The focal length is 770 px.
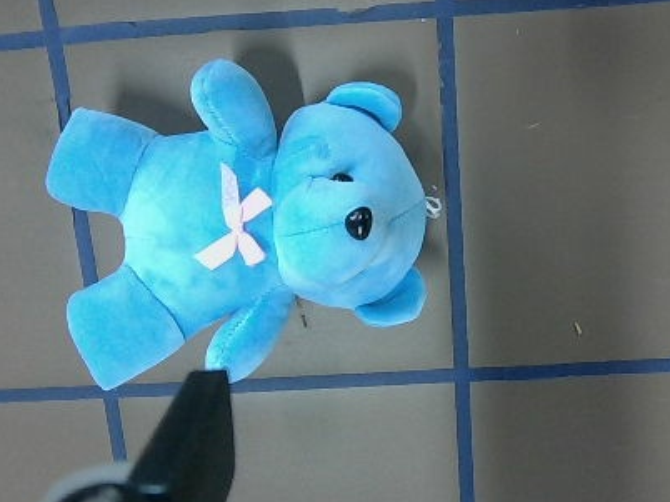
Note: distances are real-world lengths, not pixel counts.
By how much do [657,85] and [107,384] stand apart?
1.184 ft

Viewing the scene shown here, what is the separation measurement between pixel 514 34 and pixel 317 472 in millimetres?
312

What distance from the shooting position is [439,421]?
0.510 metres

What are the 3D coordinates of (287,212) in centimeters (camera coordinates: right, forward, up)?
(-2.5, 40.6, 2.0)

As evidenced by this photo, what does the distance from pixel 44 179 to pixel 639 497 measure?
437 millimetres

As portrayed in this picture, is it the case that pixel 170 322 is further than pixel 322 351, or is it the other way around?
pixel 322 351

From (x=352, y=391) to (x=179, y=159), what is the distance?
18.9cm

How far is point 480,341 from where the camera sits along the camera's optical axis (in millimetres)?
494

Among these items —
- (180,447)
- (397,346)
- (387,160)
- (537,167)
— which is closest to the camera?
(180,447)

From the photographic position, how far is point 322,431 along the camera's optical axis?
0.521m

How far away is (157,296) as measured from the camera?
0.441 metres

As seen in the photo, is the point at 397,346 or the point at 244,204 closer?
the point at 244,204

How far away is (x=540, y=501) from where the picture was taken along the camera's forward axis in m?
0.515

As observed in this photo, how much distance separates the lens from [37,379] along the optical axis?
0.537 metres

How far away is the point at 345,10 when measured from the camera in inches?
17.87

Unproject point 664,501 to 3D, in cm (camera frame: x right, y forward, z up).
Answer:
(21.7, 50.5, -16.6)

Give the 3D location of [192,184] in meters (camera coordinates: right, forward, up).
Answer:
(-0.078, 0.432, 0.037)

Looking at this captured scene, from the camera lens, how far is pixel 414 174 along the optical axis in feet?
1.449

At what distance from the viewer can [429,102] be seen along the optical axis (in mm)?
461

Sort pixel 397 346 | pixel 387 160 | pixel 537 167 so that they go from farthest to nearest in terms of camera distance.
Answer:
pixel 397 346
pixel 537 167
pixel 387 160

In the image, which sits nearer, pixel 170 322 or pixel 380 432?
pixel 170 322

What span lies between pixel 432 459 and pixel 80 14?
35.9 centimetres

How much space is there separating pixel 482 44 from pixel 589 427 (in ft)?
0.840
